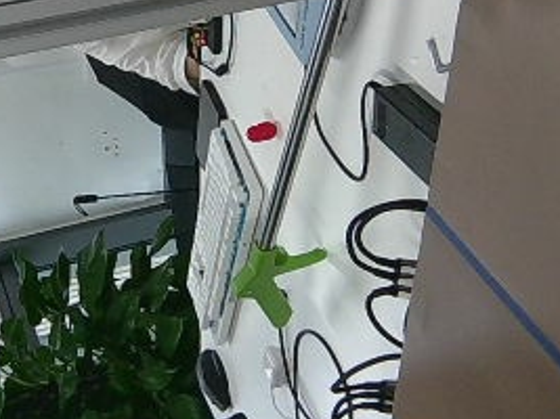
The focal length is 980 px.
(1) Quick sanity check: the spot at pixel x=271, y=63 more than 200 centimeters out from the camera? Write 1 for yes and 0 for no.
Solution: 0
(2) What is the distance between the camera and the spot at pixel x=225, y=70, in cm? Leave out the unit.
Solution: 129
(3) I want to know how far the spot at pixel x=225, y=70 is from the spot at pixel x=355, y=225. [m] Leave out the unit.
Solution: 0.51
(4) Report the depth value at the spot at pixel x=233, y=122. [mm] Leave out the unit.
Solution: 1301
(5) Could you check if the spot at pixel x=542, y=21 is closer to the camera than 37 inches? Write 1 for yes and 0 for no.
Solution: 1
